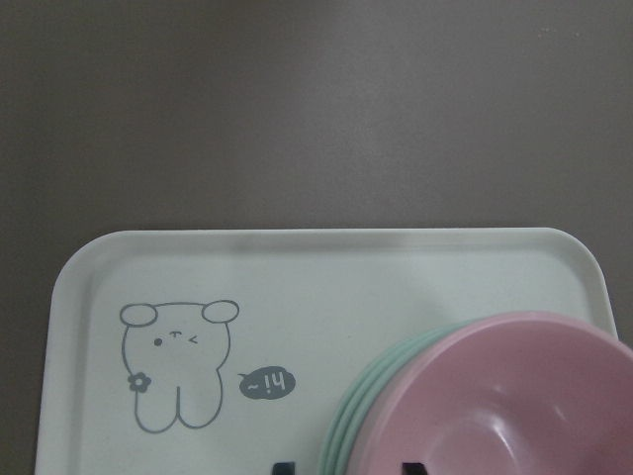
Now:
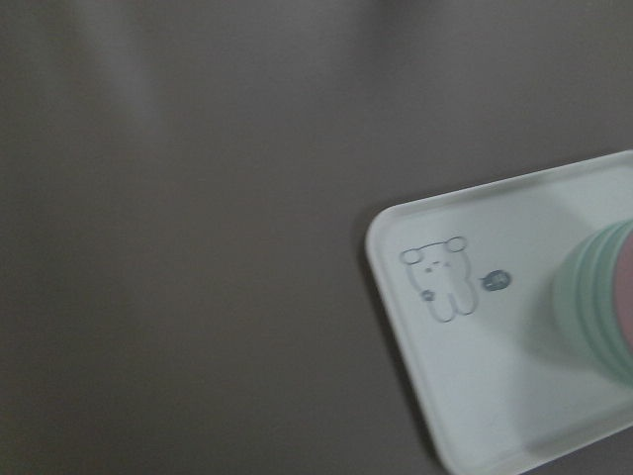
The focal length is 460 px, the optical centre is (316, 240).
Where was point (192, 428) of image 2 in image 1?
out of view
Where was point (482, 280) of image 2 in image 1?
[243, 377]
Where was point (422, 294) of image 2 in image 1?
[131, 378]
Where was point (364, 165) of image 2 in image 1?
[115, 166]
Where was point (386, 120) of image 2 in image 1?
[175, 113]
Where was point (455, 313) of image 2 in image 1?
[175, 421]
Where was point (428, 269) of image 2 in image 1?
[158, 341]
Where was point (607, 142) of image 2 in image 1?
[523, 213]
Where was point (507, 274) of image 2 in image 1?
[290, 377]
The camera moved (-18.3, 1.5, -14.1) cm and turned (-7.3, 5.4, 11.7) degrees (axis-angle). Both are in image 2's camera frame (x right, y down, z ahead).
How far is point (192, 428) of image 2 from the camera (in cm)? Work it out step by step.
Same point in image 1: out of view, so can't triangulate
Depth ≈ 31.4 cm
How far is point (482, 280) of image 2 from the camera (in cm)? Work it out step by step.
Same point in image 1: (243, 377)
Lens distortion: small
With the camera's turn undone = (243, 377) rotated by (7.3, -5.4, -11.7) degrees = (224, 333)
Disparity in x = 224 - 482 = -258 px
Pixels from centre = 224 - 316 = -92 px
Depth = (focal length × move right - pixels from centre × move ahead) / disparity = (460 × (-18.3) - (-92) × (-14.1)) / (-258) = (-8418 - 1297.2) / (-258) = -9715.2 / (-258) = 37.7 cm
